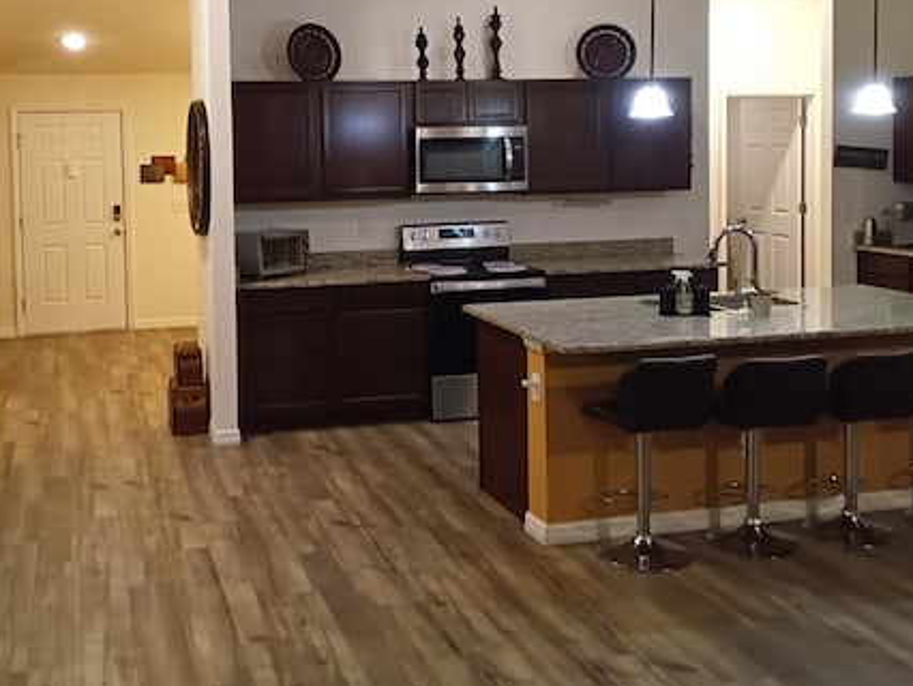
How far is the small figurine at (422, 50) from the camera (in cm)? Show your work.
Endpoints: (421, 26), (422, 80)
Real size ≈ 33.4 cm
Apparent size = √((422 − 421)² + (80 − 26)²) = 54 px
Focal length ≈ 1020 px
Distance = focal length × real size / apparent size = 1020 × 33.4 / 54 = 630.9 cm
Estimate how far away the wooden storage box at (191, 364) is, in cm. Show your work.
Endpoints: (189, 341), (189, 387)
Real size ≈ 26.1 cm
Apparent size = 387 − 341 = 46 px
Distance = focal length × real size / apparent size = 1020 × 26.1 / 46 = 578.7 cm
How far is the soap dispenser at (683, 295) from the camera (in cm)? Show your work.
Endpoints: (681, 269), (685, 315)
Real size ≈ 18.8 cm
Apparent size = √((685 − 681)² + (315 − 269)²) = 46 px
Distance = focal length × real size / apparent size = 1020 × 18.8 / 46 = 416.9 cm
